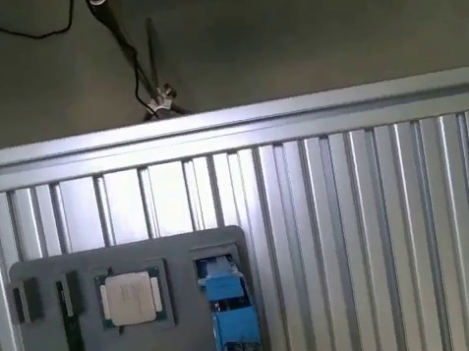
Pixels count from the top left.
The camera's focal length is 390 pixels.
Input: how wide would u say the small square silver CPU chip is
(Unit: cm)
Output: About 4.1 centimeters.
Input: Given the ribbed aluminium table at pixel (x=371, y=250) and the disk, return the one closer to the camera.
Output: The disk.
Input: How far does the small square silver CPU chip lie from the point of view of this shot, in cm?
Output: About 31.7 centimeters.
